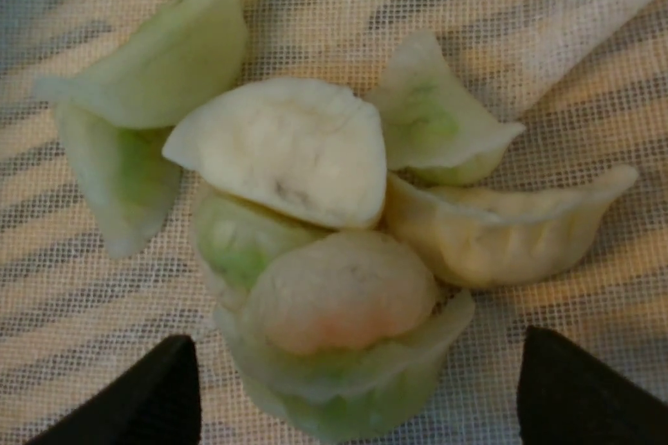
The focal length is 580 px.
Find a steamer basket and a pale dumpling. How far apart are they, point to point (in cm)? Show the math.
Steamer basket: pixel (598, 60), depth: about 13.5 cm
Pale dumpling: pixel (493, 238), depth: about 11.7 cm
Gap in the image plane: about 5.0 cm
Depth gap = 13.5 - 11.7 = 1.8 cm
Straight-line distance = sqrt(gap in the image plane^2 + depth gap^2) = sqrt(5.0^2 + 1.8^2) = 5.3 cm
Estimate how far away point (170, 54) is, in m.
0.133
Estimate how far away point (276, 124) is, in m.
0.129
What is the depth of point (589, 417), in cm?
8.9
